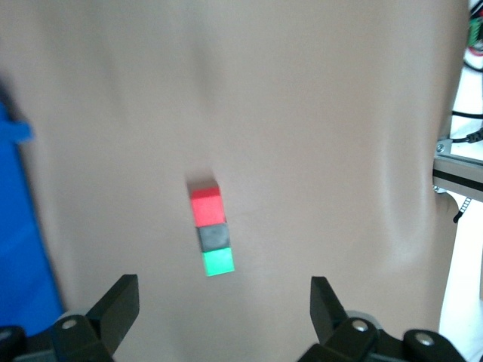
Measuring sideways from the blue bin at [27, 271], which edge of the frame, right or left, could a ruler reach only in the longest distance? Answer: right
Would you need to add to the blue bin at [27, 271]'s x-coordinate to reach the centre's x? Answer: yes
